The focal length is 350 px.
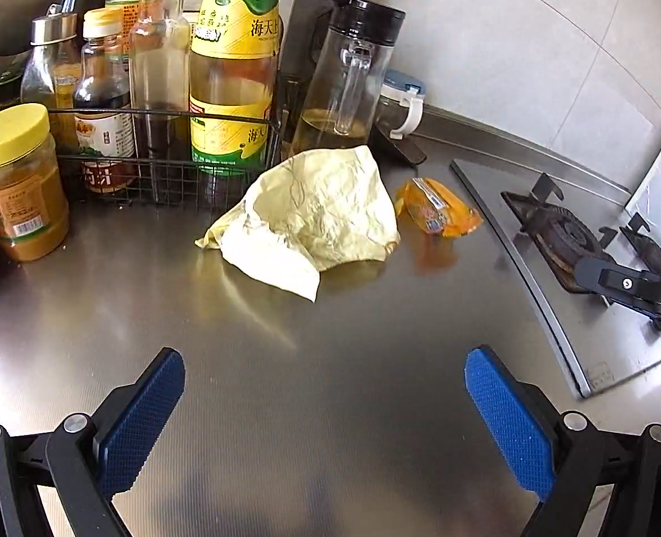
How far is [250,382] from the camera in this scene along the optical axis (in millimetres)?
205

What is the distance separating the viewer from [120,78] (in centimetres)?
20.3

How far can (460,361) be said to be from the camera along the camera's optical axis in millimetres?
256

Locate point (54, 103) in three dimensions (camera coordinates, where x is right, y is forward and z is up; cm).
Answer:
(-22.4, 19.0, 13.0)

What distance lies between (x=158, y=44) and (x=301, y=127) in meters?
0.173

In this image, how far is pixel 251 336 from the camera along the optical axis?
0.227 metres

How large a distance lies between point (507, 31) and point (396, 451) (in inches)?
24.86

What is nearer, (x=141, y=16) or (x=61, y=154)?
(x=141, y=16)

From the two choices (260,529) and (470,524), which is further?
(470,524)

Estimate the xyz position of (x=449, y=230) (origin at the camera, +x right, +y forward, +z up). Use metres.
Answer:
(0.116, 0.324, 0.037)

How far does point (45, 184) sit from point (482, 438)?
1.202 feet

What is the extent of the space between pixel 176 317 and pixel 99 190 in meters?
0.147

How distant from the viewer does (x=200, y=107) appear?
22.9 centimetres

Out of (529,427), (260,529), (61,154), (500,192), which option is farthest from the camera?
(500,192)

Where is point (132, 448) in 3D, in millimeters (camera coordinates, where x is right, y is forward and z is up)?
(-50, 69, -46)

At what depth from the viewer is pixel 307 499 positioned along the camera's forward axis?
0.163 metres

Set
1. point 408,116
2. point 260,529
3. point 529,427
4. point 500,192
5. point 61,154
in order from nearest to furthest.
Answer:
point 529,427 < point 260,529 < point 61,154 < point 408,116 < point 500,192

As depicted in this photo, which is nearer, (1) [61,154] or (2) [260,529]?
(2) [260,529]

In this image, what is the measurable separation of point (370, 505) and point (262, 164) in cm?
26.9

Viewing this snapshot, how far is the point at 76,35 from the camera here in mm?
176

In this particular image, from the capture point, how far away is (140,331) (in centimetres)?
20.4

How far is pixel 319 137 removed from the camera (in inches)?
12.78

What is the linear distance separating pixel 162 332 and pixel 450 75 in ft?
1.866
